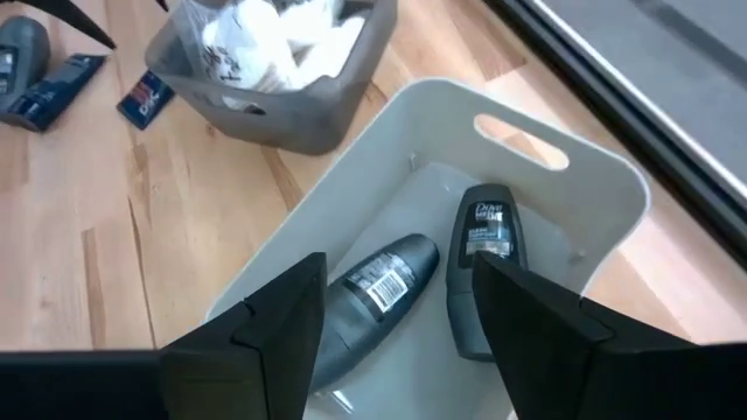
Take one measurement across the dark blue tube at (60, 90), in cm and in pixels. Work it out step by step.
Actual span ≈ 3.2 cm
Edges: (47, 77), (70, 100)
Span in pixels = √((70 - 47)² + (100 - 77)²) = 33 px
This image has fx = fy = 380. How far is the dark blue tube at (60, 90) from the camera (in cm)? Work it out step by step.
Depth = focal length · actual span / span in pixels = 380 · 3.2 / 33 = 36.8 cm
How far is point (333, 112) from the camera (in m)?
0.263
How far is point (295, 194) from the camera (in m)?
0.297
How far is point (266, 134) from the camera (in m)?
0.297
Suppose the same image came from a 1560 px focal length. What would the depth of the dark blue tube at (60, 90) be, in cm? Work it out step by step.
Depth = focal length · actual span / span in pixels = 1560 · 3.2 / 33 = 151.3 cm
